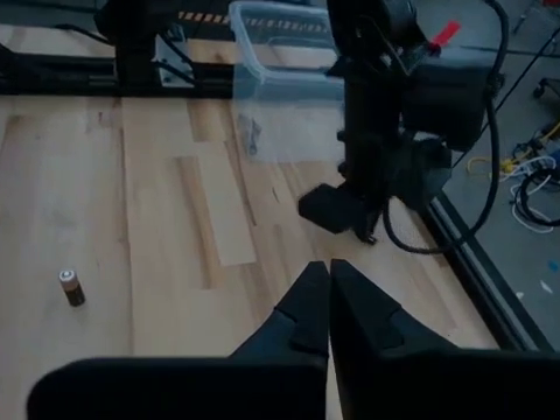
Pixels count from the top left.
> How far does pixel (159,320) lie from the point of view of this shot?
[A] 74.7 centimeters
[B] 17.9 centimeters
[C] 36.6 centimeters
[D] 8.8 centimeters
[C] 36.6 centimeters
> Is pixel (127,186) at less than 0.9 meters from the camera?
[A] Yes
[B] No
[A] Yes
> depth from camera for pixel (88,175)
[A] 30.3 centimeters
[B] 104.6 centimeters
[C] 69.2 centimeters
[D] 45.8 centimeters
[D] 45.8 centimeters
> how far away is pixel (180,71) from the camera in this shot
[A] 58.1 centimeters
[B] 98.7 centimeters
[A] 58.1 centimeters
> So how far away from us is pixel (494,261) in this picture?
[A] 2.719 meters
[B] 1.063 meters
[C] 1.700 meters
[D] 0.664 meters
[C] 1.700 meters
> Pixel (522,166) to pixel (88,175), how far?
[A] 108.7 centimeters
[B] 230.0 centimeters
[B] 230.0 centimeters
